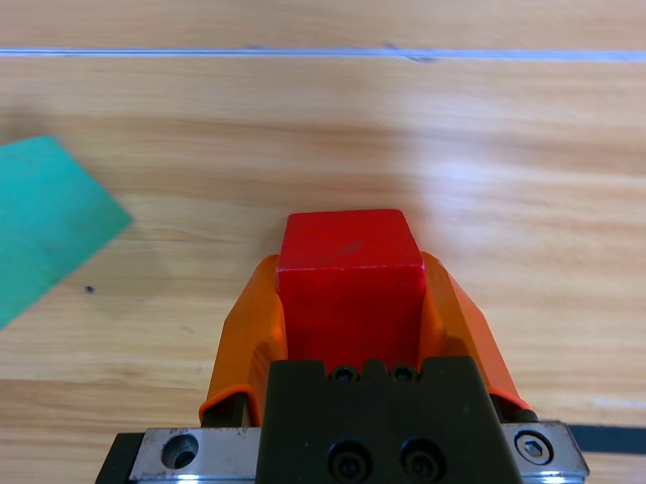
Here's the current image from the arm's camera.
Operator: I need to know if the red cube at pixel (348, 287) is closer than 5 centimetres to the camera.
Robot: No.
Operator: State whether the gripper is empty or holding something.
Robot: Holding something.
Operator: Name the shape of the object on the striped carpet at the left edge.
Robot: There's no carpet; the surface is wood-grained.
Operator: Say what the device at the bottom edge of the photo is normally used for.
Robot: It is normally used for gripping and holding objects.
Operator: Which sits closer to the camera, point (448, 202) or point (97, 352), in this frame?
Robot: point (448, 202)
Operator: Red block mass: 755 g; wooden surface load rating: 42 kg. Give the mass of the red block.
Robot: The red block has a mass of 755 g.
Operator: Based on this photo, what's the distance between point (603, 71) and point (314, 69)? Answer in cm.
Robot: 8.6
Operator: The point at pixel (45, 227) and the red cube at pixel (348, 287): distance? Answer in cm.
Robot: 9.0
